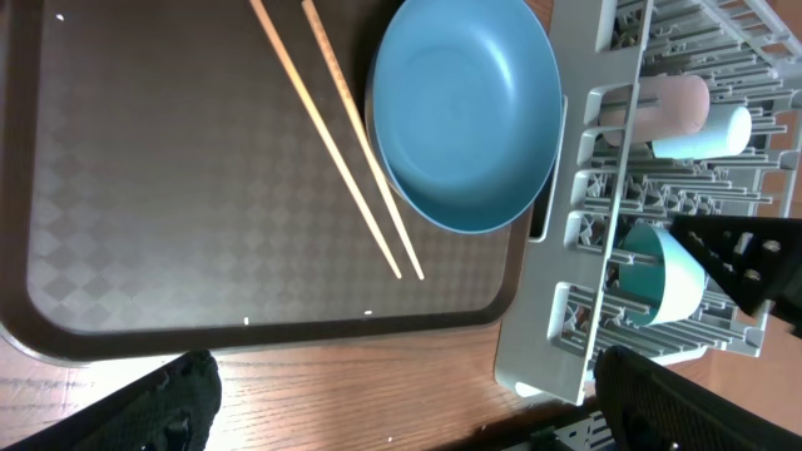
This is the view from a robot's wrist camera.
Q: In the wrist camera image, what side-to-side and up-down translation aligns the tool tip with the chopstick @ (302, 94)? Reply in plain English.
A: Needs 7.4cm to the left and 2.8cm up to point at the chopstick @ (302, 94).
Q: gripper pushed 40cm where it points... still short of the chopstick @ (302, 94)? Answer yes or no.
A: no
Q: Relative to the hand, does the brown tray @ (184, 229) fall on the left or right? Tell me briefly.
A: From what I can see, left.
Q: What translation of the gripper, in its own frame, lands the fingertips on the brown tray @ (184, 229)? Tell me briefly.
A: Shift 14.4cm to the left, 4.7cm down and 16.8cm forward.
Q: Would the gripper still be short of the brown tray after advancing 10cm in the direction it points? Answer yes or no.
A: yes
